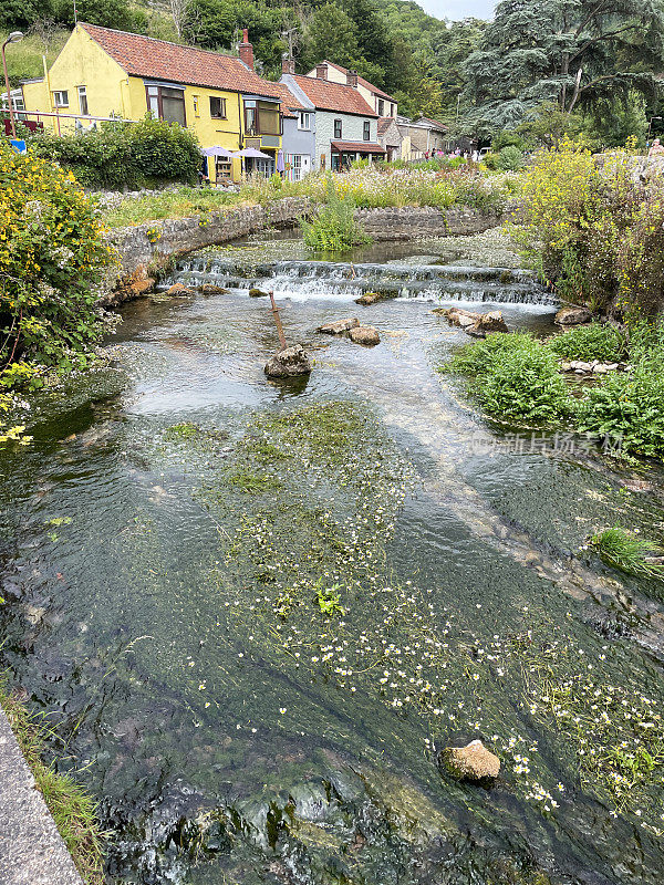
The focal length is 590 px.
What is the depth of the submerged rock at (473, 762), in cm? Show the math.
Endpoints: (439, 761), (500, 762)
True size ≈ 37.9 cm
Size in pixels = √((500 - 439)² + (762 - 761)²) = 61 px
Depth = focal length × true size / size in pixels = 590 × 37.9 / 61 = 366.6 cm
